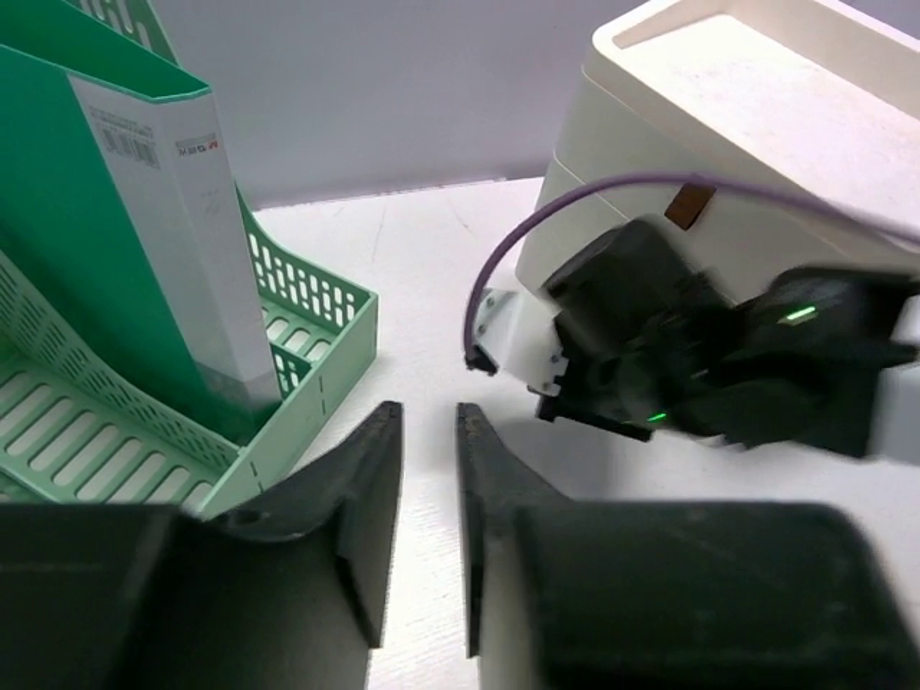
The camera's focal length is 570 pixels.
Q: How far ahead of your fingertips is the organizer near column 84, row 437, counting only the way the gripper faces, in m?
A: around 0.140 m
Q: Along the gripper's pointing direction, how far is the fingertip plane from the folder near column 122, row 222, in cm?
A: around 12.8 cm
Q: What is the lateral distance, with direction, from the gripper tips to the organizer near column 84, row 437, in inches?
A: 11.1 in left
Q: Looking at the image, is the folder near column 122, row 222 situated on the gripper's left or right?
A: left
